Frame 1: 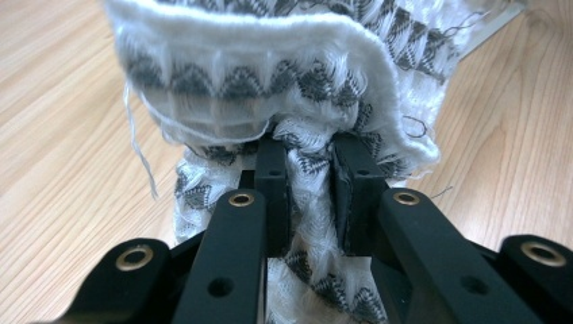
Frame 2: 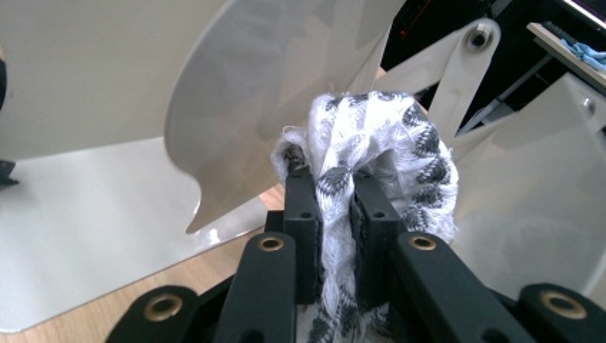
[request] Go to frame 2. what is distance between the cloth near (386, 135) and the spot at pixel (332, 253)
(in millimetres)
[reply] 39 mm
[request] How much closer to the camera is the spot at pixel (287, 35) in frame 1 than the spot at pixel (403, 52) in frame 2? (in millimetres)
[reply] 1829 mm
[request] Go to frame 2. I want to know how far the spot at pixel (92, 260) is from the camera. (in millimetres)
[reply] 147 mm
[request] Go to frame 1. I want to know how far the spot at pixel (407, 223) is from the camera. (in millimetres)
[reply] 65 mm
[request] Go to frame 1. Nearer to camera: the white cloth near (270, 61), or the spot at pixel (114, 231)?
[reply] the white cloth near (270, 61)
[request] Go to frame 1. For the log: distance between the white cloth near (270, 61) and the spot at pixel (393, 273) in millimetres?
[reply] 64 mm
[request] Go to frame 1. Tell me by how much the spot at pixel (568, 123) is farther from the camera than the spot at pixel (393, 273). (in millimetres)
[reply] 88 mm
